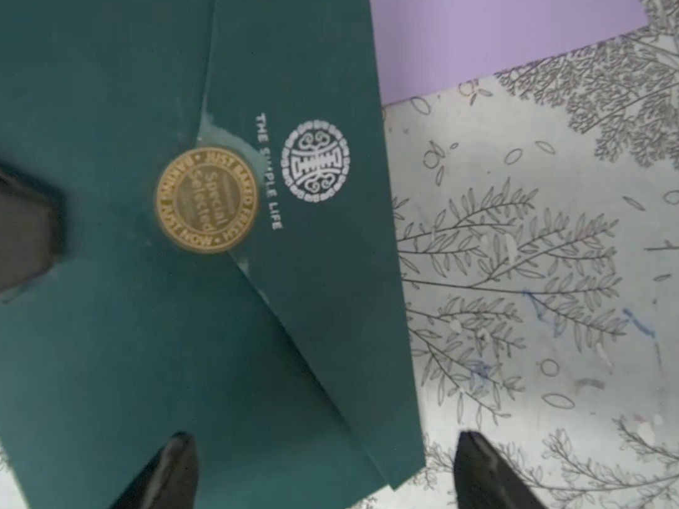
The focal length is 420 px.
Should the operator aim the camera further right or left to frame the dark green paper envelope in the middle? Left
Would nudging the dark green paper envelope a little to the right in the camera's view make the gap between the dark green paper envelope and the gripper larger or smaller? Smaller
